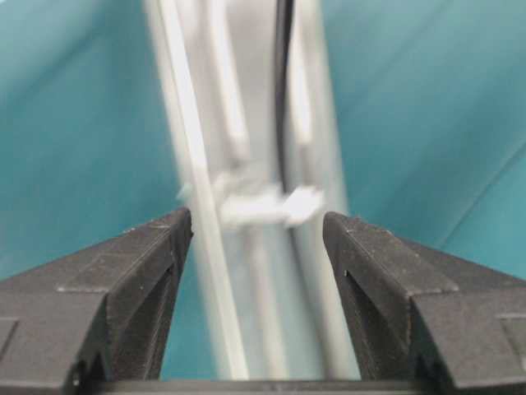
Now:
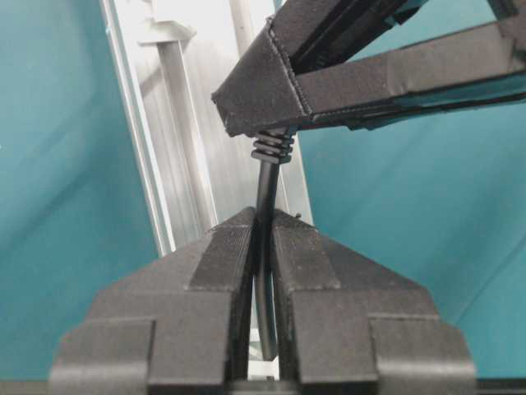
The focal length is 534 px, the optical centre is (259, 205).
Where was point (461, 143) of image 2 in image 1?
[466, 42]
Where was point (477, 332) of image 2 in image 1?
[475, 236]
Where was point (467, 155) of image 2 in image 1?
[471, 55]
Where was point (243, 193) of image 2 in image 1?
[250, 60]
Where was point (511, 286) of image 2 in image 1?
[510, 194]
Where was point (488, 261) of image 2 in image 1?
[488, 166]
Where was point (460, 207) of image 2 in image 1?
[463, 108]
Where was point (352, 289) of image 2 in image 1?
on the gripper
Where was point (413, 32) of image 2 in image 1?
out of view
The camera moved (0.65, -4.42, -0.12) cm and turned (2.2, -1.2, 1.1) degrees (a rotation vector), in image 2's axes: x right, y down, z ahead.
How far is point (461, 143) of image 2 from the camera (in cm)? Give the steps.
Match in image 1: (466, 42)
Lens distortion: small
Without the rotation = (466, 42) rotated by (-2.2, 1.2, -1.1) degrees = (474, 59)
Disparity in y = 59 - 143 = -84 px
Pixels from centre = 59 - 205 = -146 px
Depth = (focal length * move down - pixels from centre * move ahead) / disparity = (534 * (-4.42) - (-146) * (-0.12)) / (-84) = (-2360.28 - 17.52) / (-84) = -2377.8 / (-84) = 28.3 cm
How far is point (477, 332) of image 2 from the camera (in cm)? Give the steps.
Match in image 1: (475, 236)
Lens distortion: small
Without the rotation = (475, 236) rotated by (-2.2, 1.2, -1.1) degrees = (490, 253)
Disparity in y = 253 - 332 = -79 px
Pixels from centre = 253 - 205 = 48 px
Depth = (focal length * move down - pixels from centre * move ahead) / disparity = (534 * (-4.42) - 48 * (-0.12)) / (-79) = (-2360.28 - (-5.76)) / (-79) = -2354.52 / (-79) = 29.8 cm
